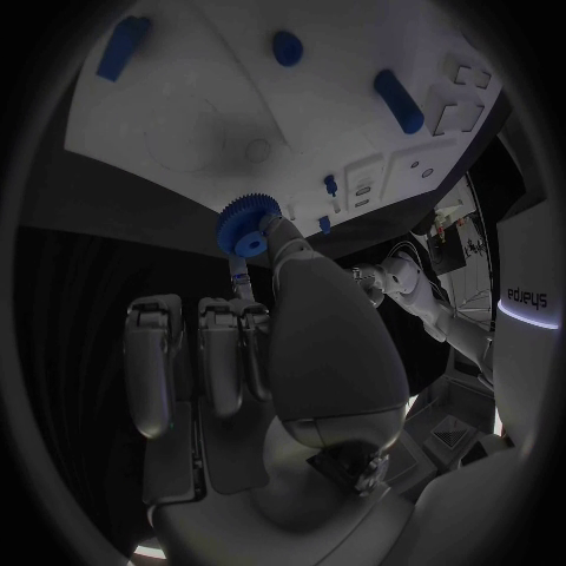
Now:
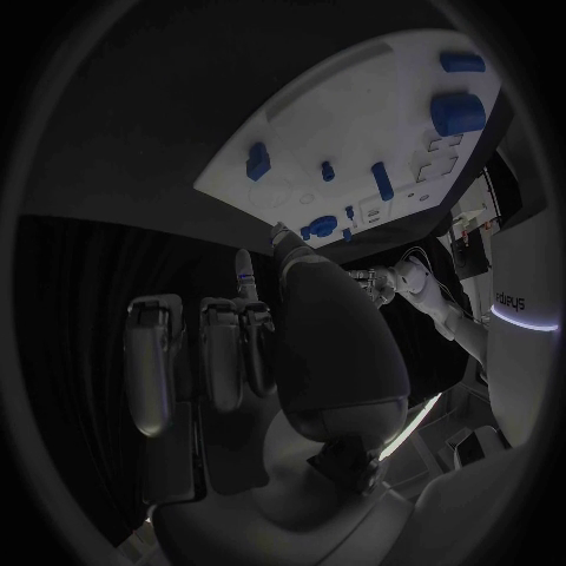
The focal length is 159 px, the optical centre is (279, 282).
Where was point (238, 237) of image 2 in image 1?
[170, 232]
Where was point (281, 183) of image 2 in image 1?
[206, 115]
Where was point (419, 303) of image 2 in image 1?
[409, 305]
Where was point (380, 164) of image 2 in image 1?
[390, 74]
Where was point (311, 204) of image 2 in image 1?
[270, 167]
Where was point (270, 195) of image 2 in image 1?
[193, 145]
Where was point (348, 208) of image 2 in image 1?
[328, 178]
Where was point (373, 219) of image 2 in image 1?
[361, 202]
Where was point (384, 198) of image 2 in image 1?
[407, 130]
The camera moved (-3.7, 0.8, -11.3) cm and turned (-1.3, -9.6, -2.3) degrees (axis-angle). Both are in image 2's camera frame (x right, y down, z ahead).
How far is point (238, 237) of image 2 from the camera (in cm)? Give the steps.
Same point in image 1: (170, 232)
Lens distortion: too large to triangulate
Depth ≈ 34.1 cm
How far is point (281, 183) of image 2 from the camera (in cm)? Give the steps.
Same point in image 1: (206, 115)
Lens distortion: too large to triangulate
Depth ≈ 20.0 cm
